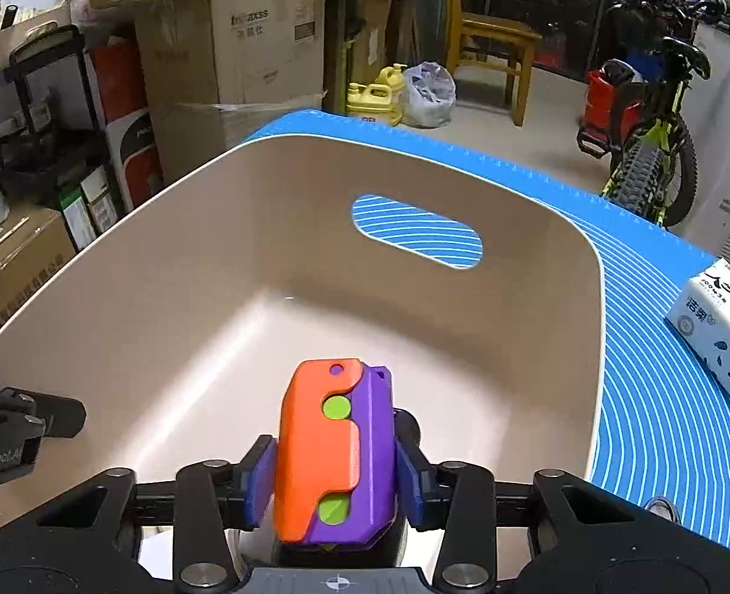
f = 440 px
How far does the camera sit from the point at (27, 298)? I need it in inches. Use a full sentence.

The depth of the point at (27, 298) is 28.6 inches.

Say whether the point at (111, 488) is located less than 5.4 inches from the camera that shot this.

yes

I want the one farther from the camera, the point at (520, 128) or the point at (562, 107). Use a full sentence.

Comparing the point at (562, 107) and the point at (520, 128), the more distant object is the point at (562, 107).

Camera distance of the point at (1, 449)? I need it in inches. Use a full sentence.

Seen from the camera, the point at (1, 449) lies at a depth of 3.6 inches.

